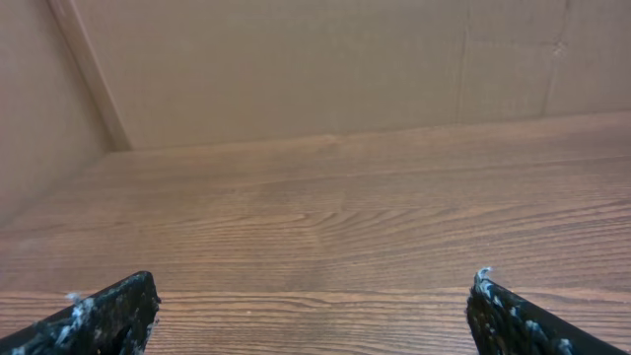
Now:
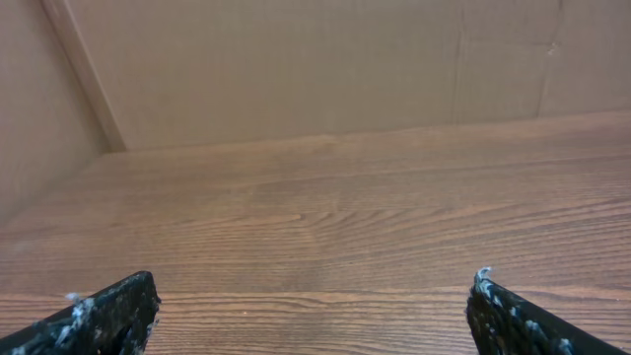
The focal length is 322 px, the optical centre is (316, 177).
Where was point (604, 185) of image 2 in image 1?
[611, 187]
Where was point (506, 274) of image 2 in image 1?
[511, 276]
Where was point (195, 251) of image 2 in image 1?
[199, 250]
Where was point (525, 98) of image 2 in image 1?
[531, 98]
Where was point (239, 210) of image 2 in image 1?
[243, 209]
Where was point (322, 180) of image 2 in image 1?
[326, 180]
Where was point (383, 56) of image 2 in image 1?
[387, 56]
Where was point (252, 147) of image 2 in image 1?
[256, 146]
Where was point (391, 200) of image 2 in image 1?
[396, 200]
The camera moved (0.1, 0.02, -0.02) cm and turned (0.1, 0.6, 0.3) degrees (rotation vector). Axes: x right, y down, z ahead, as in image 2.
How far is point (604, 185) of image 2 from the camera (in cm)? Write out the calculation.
Match in image 1: (611, 187)
Lens distortion: small
With the camera's turn undone = (611, 187) rotated by (-0.1, -0.6, -0.3) degrees = (605, 186)
Shift in x = 605 − 604 = 1 px, too small to triangulate
Estimated depth ≈ 37.8 cm
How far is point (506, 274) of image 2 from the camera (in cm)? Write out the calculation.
Match in image 1: (511, 276)
Lens distortion: small
With the camera's turn undone = (511, 276) rotated by (-0.1, -0.6, -0.3) degrees = (507, 275)
Shift in x = 507 − 506 = 1 px, too small to triangulate
Estimated depth ≈ 29.0 cm
